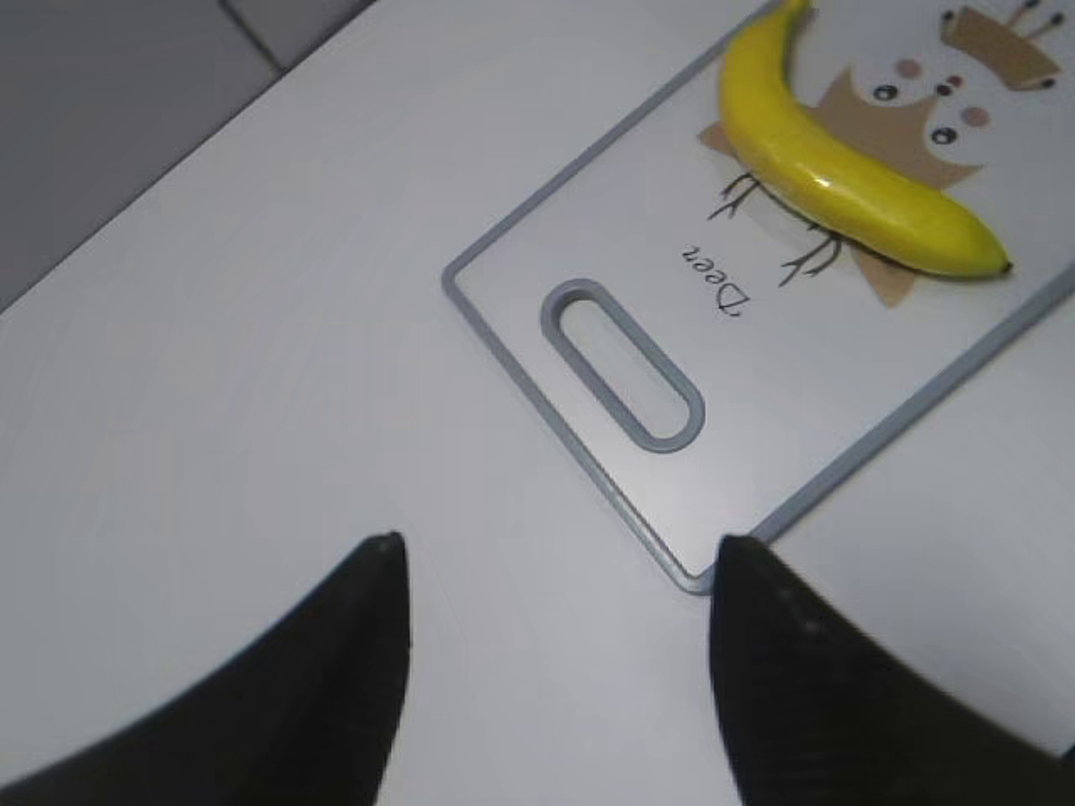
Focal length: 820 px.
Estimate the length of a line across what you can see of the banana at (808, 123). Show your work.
Physical span: about 15.8 cm
Edge pixels: (738, 34), (925, 271)
Apparent span = sqrt((925 - 738)^2 + (271 - 34)^2) = 302 px
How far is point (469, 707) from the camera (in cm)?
38.8
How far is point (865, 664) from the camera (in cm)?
8.3
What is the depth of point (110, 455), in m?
0.48
